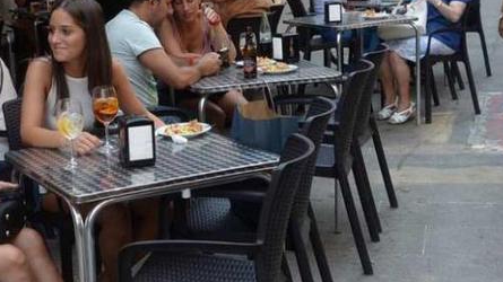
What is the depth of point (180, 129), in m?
4.434
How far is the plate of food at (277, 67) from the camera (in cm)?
646.5
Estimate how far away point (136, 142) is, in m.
3.865
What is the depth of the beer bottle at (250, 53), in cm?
635.5
